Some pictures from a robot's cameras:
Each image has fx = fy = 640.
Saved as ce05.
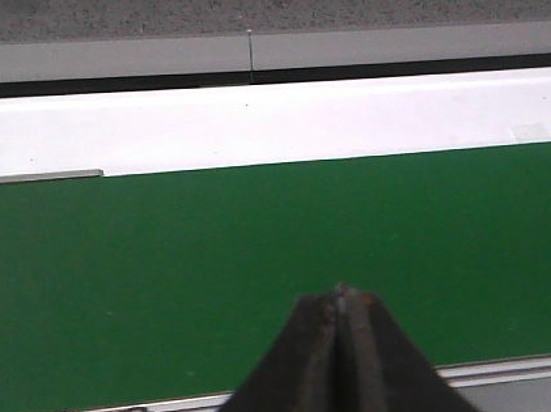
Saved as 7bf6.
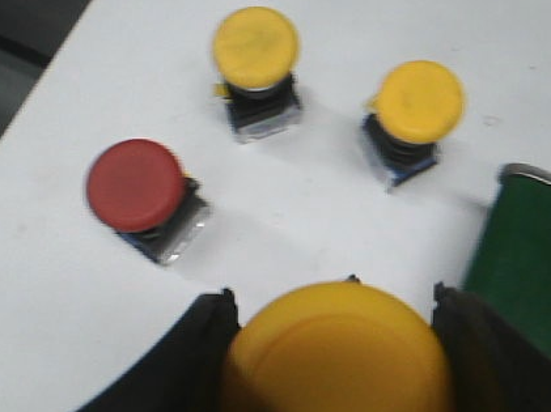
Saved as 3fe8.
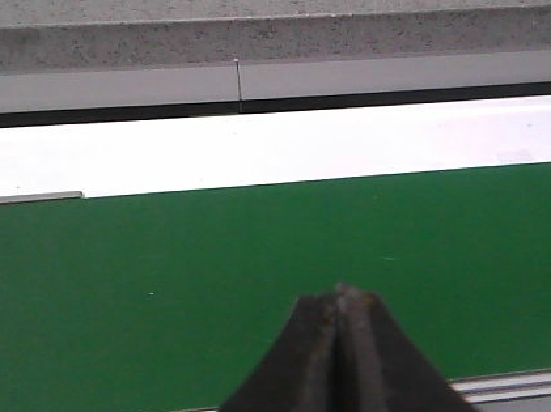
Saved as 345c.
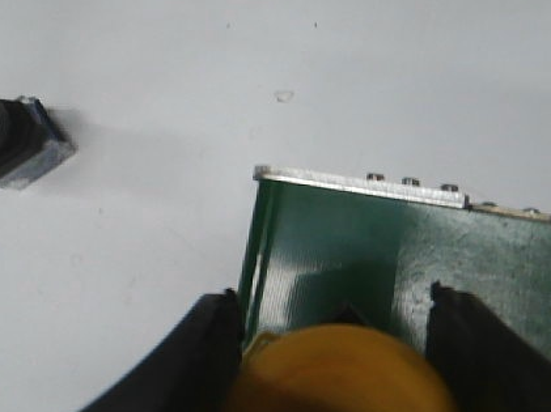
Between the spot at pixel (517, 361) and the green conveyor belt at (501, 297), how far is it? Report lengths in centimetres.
14.2 cm

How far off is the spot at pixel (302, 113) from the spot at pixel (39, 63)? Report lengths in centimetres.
13.3 cm

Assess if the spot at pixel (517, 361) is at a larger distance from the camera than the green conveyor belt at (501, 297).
no

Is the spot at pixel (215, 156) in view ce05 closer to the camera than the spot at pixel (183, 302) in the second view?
no

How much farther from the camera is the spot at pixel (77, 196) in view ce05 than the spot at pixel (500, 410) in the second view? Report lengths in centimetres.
30.3 cm

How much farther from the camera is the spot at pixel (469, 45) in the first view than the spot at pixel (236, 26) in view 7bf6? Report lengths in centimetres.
26.5 cm

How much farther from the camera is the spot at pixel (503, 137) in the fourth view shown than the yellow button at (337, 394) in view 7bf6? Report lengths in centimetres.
20.2 cm

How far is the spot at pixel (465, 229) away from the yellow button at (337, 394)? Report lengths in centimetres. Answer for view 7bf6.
25.3 cm

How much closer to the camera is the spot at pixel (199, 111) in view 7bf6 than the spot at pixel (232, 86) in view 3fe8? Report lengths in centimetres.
22.0 cm

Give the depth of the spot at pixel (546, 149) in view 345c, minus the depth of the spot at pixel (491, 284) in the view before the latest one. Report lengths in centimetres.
-4.9 cm

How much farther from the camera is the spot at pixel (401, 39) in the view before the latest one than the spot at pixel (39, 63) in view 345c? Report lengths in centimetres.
22.6 cm

